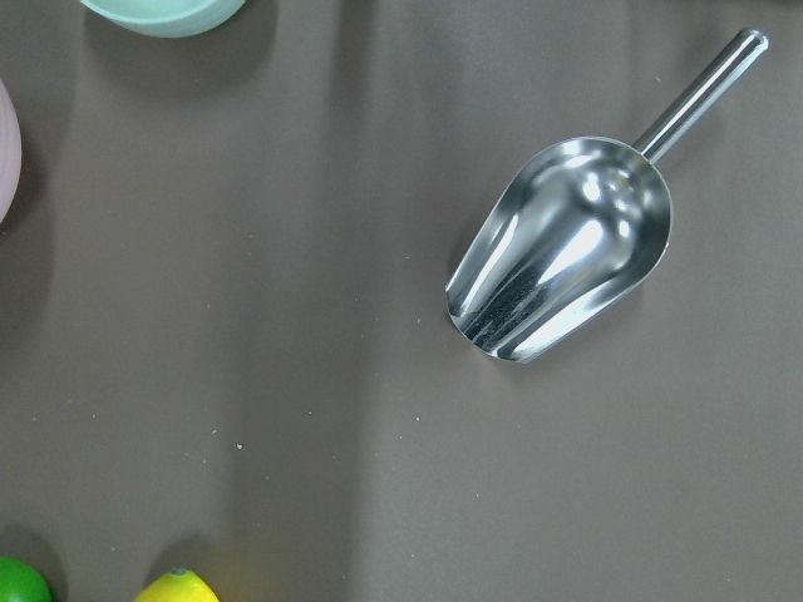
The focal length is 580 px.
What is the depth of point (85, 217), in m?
0.395
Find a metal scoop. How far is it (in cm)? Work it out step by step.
Pixel: (575, 232)
Edges: (468, 337), (766, 39)
Apparent size = √((766 − 468)² + (337 − 39)²) = 421 px
Real size ≈ 24.1 cm
Depth = focal length × real size / apparent size = 580 × 24.1 / 421 = 33.2 cm
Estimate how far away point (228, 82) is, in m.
0.396
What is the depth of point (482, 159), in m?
0.386
